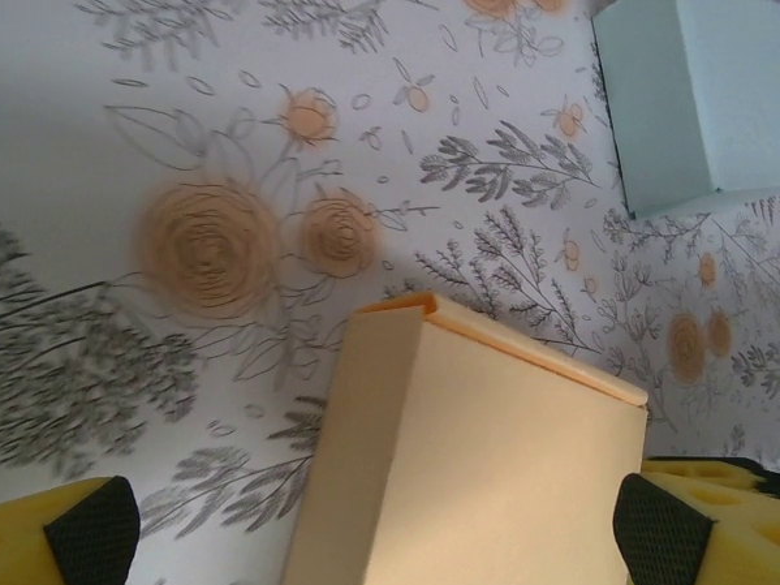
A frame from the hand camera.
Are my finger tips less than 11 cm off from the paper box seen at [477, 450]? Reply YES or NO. YES
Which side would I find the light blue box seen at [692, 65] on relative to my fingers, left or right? Right
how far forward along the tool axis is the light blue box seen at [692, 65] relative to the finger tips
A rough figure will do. Approximately 7 in
